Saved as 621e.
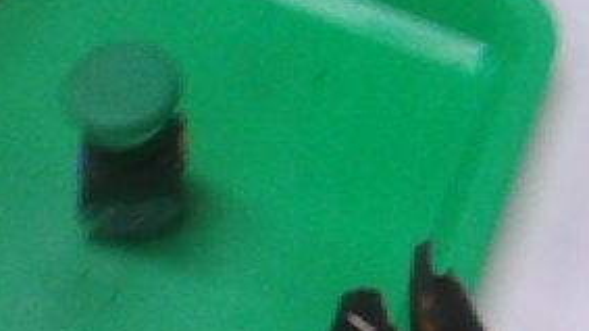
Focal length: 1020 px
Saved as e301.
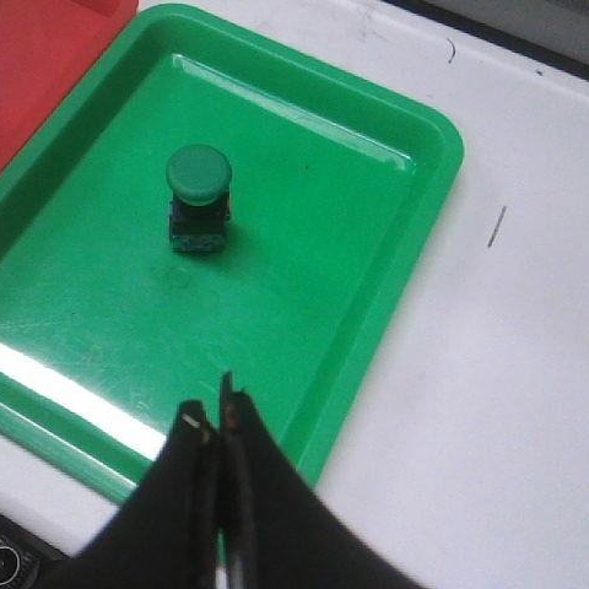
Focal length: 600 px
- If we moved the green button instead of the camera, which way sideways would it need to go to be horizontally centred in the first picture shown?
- Right
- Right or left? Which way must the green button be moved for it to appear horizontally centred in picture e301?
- Right
